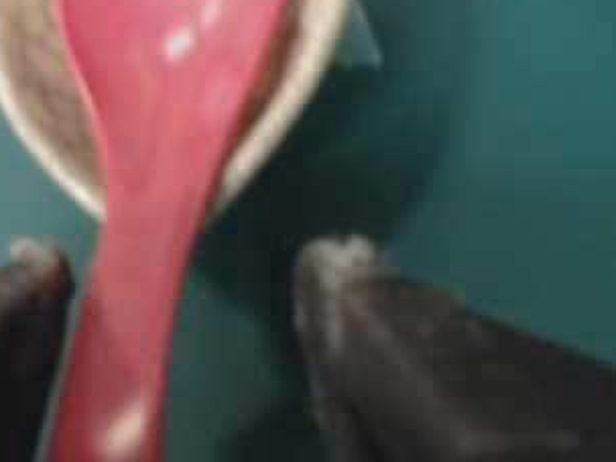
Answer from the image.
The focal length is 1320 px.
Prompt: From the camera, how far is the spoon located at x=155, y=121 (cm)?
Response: about 19.1 centimetres

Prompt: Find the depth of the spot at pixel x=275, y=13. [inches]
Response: about 7.9 inches

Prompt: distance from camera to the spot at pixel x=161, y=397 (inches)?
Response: about 6.1 inches

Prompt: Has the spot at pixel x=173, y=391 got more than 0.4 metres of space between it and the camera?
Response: no

